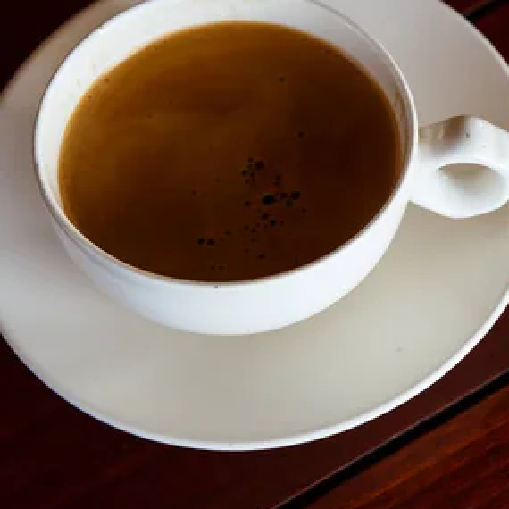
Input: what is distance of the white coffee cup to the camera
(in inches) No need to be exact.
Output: 16
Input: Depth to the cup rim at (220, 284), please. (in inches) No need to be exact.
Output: 16
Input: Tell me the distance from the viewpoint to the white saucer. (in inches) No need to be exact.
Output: 17
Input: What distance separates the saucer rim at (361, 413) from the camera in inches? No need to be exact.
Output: 17
